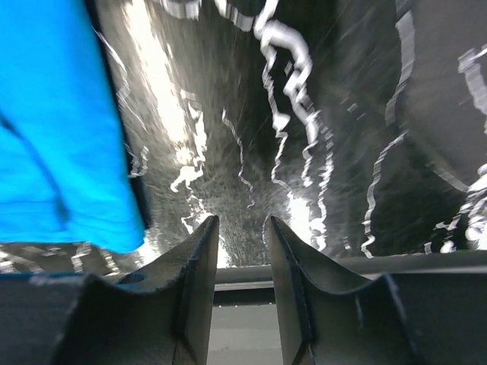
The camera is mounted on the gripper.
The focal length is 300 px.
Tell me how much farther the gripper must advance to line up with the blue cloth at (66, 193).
Approx. 0.021 m.
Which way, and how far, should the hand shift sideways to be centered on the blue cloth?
Left by 0.098 m.
